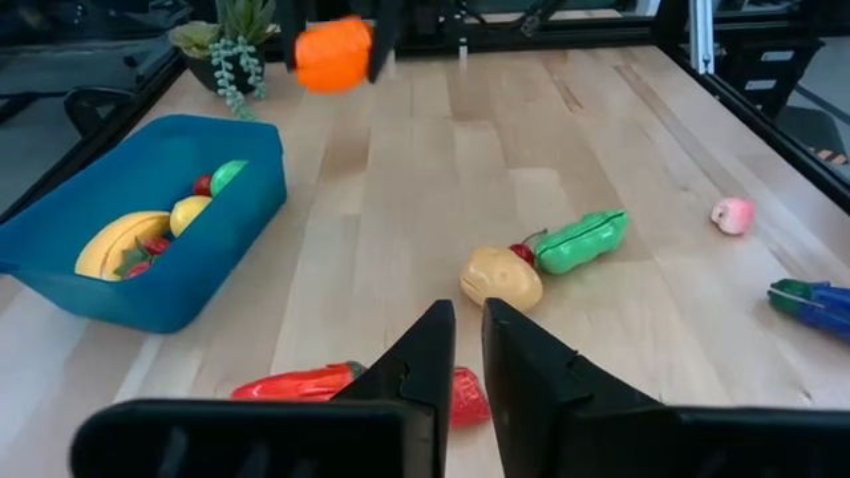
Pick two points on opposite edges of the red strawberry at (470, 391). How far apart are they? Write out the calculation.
True size ≈ 2.9 cm
Endpoints: (470, 371), (470, 424)
Apparent size = 424 − 371 = 53 px
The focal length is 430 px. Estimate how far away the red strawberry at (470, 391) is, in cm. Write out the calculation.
Distance = focal length × true size ÷ apparent size = 430 × 2.9 ÷ 53 = 23.5 cm
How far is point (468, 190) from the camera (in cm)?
40.4
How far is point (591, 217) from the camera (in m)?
0.33
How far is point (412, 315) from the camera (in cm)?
30.2
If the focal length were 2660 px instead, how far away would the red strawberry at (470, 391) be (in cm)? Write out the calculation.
Distance = focal length × true size ÷ apparent size = 2660 × 2.9 ÷ 53 = 145.5 cm
